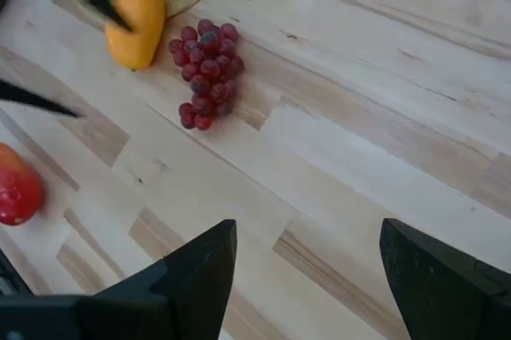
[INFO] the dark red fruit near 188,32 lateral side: Left
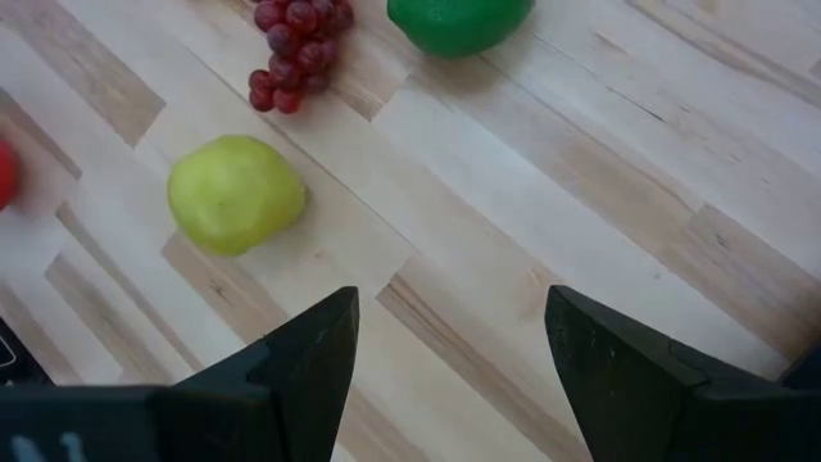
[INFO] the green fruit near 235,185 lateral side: Left
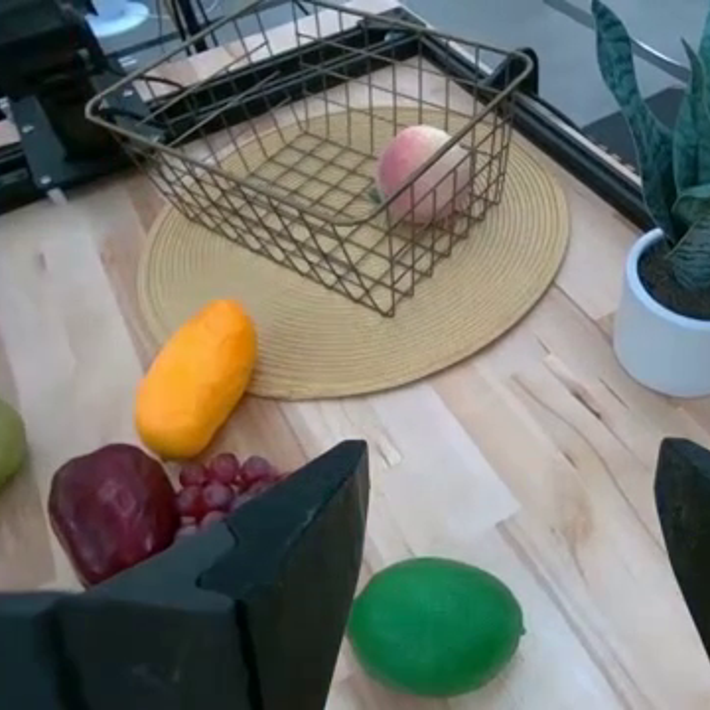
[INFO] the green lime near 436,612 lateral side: Left
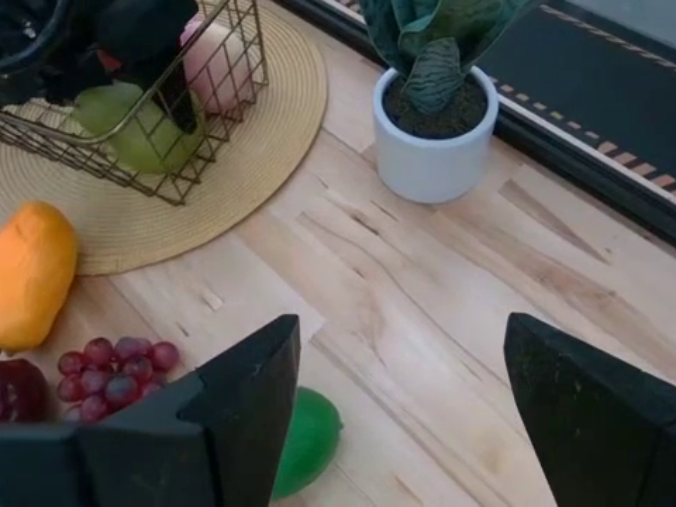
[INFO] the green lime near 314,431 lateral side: Left
